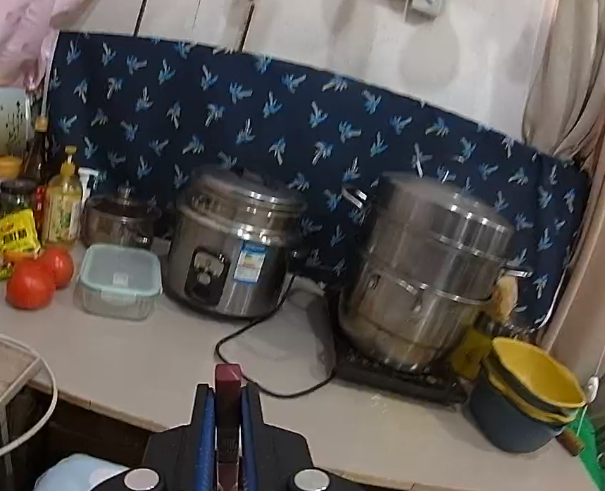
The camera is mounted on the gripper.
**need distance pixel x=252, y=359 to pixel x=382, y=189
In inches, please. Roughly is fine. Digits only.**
15

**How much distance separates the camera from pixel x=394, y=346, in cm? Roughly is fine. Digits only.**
74

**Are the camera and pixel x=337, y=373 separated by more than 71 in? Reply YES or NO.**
NO.

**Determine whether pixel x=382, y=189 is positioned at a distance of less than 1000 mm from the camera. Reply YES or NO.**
YES.

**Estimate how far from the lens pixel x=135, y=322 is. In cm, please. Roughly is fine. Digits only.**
71

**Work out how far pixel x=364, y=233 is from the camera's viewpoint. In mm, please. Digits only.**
790

